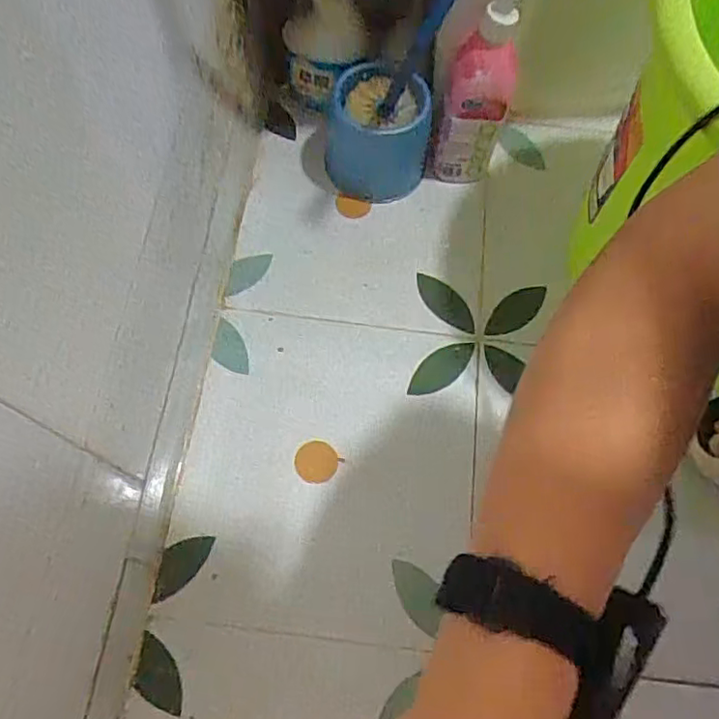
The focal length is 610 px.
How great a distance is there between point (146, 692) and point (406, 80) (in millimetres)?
599

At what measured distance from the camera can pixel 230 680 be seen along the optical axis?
50.9 centimetres

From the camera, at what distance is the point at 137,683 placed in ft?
1.64

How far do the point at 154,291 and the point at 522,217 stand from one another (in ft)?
1.64

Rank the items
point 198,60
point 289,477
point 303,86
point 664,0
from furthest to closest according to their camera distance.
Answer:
point 303,86 > point 289,477 > point 198,60 > point 664,0

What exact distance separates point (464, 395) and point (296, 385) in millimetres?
168

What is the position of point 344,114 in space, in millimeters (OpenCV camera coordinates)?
(-15, -250, 625)

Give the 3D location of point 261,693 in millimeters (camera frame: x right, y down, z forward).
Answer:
(-81, 277, 508)

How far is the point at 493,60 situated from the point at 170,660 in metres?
0.60

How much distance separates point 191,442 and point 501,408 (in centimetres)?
30.0

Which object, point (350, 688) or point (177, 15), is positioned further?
point (350, 688)

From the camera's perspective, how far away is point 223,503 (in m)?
0.56

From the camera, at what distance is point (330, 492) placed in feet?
1.84

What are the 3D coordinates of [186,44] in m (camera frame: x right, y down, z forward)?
(-0.131, -0.238, 0.463)

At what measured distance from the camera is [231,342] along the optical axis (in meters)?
0.61

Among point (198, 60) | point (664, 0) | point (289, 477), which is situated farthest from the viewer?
point (289, 477)

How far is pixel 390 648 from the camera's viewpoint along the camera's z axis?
52.5cm

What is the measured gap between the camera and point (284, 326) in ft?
2.05

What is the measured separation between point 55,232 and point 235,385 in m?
0.21

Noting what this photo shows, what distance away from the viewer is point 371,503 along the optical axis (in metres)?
0.56

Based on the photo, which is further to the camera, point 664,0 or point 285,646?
point 285,646

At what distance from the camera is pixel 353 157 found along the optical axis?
0.67 meters

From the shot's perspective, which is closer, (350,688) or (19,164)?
(19,164)
